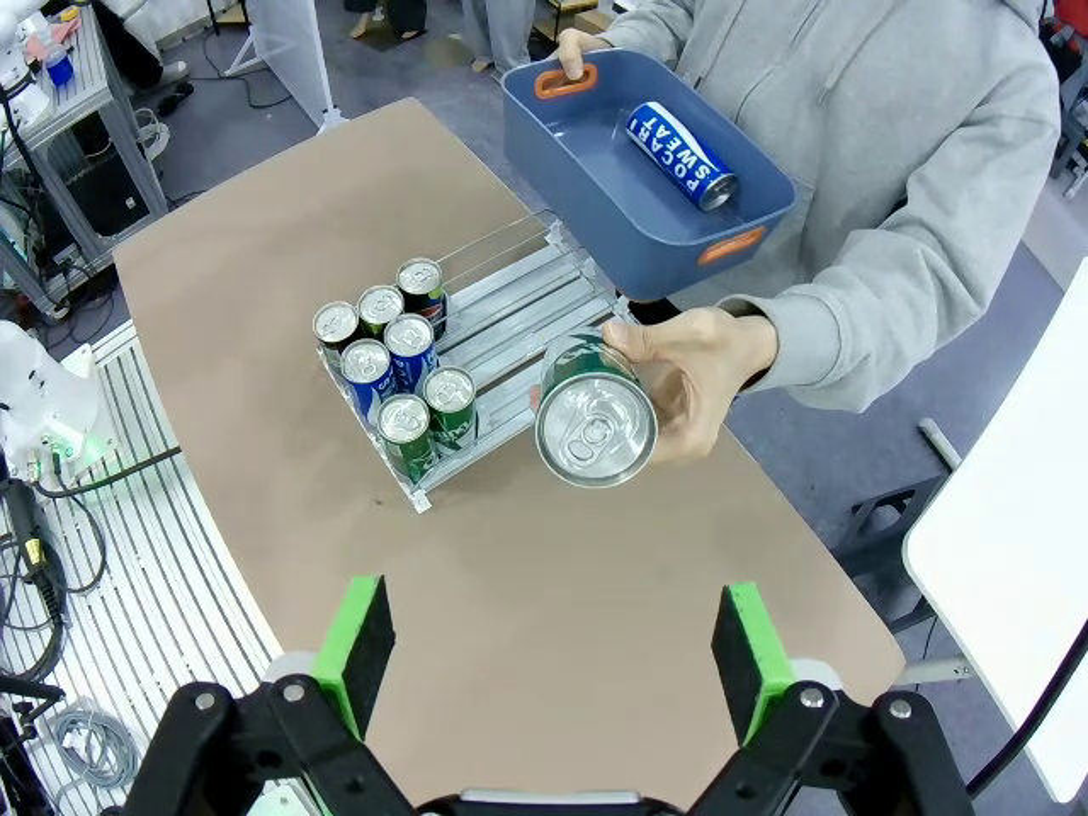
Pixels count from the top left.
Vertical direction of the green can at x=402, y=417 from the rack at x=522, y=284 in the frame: down
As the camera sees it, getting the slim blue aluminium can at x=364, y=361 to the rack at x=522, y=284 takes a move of 0.153 m to the right, 0.126 m up and 0.218 m forward.
